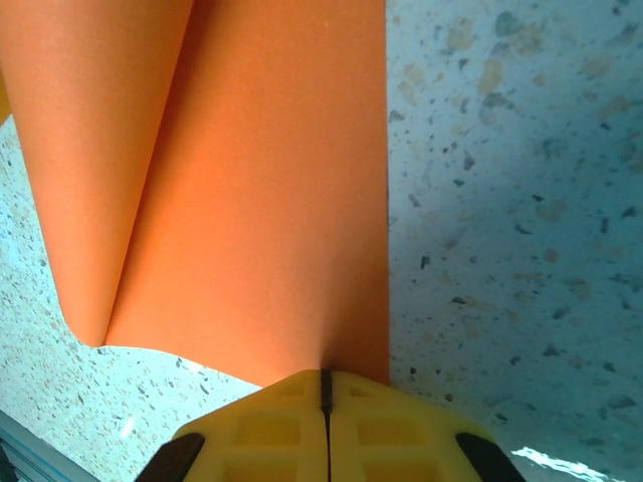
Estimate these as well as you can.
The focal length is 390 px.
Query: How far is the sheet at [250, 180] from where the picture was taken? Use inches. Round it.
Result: 3
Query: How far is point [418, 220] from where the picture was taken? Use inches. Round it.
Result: 3
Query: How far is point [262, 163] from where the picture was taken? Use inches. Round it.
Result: 3
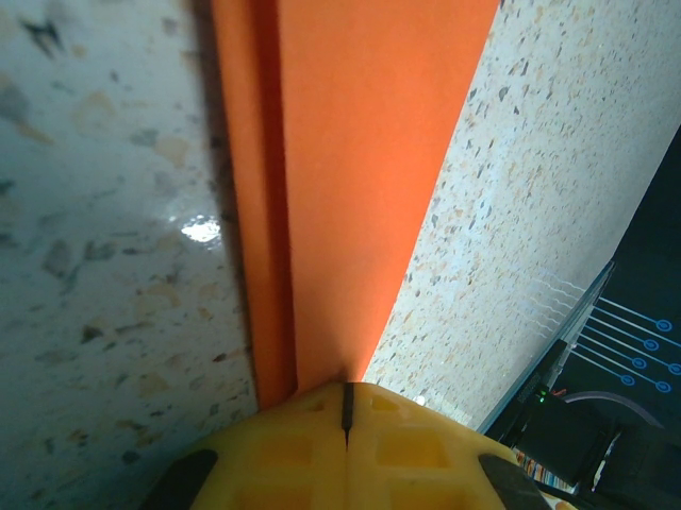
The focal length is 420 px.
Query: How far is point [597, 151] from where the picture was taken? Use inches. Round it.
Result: 8
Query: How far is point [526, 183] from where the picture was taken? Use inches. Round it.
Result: 5
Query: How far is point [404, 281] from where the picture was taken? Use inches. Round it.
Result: 4
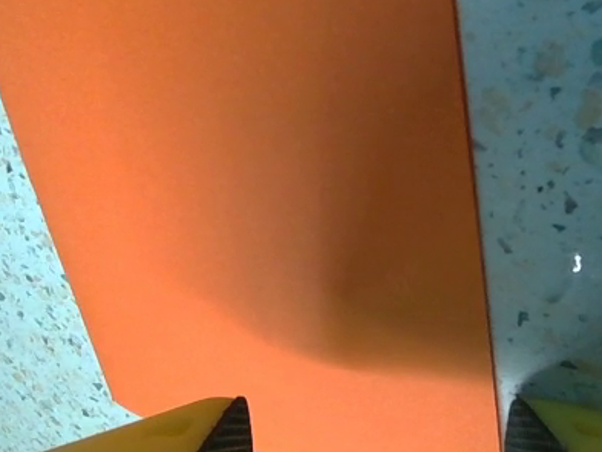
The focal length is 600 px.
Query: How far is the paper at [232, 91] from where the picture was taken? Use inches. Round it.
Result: 4
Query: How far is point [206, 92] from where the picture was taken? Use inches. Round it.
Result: 4
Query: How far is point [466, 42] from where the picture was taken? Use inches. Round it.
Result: 3
